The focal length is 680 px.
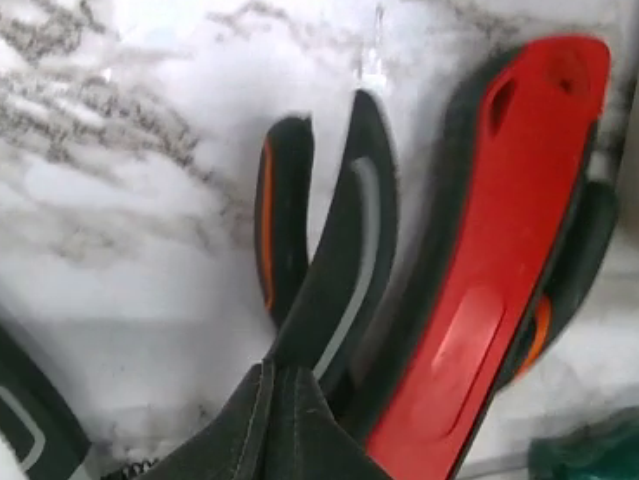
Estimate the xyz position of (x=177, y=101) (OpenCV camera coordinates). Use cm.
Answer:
(-3.6, -3.5, 17.4)

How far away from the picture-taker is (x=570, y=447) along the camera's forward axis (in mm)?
219

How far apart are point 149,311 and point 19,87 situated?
0.064 meters

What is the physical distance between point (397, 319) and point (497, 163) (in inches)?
1.84

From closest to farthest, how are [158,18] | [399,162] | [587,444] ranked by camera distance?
1. [158,18]
2. [399,162]
3. [587,444]

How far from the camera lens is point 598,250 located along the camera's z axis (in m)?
0.188

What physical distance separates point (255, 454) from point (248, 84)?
0.360 feet

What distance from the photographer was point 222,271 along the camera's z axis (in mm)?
184

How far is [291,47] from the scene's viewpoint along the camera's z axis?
0.179m

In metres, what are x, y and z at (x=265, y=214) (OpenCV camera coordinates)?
(-0.013, -0.006, 0.163)

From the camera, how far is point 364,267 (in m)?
0.152

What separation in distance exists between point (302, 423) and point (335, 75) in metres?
0.108

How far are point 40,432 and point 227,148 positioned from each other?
8.7 centimetres

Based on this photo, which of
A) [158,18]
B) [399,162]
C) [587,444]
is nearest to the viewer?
[158,18]

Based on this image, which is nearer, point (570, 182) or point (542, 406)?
point (570, 182)

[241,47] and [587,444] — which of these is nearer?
[241,47]

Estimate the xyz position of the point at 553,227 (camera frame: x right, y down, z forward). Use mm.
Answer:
(60, -3, 176)

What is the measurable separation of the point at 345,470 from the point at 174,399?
11.2cm

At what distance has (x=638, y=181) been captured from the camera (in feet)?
0.635

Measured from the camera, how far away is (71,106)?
168mm

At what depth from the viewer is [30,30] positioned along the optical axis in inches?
6.41

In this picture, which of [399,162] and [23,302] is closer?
[23,302]

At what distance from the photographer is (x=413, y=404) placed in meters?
0.169
